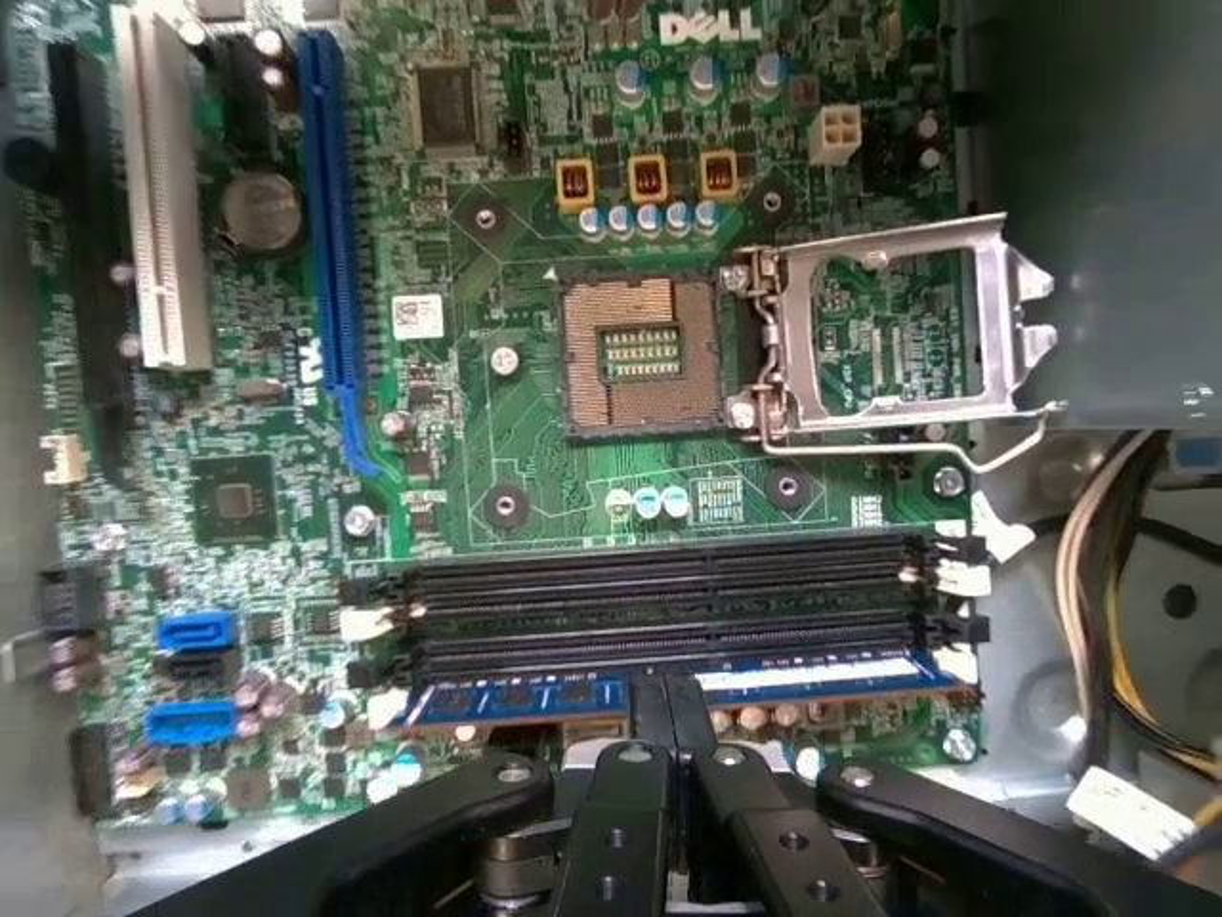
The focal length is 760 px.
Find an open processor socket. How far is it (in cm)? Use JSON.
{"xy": [640, 352], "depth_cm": 19.9}
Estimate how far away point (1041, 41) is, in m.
0.174
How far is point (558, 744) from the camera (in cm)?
19.2
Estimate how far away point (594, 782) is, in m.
0.104
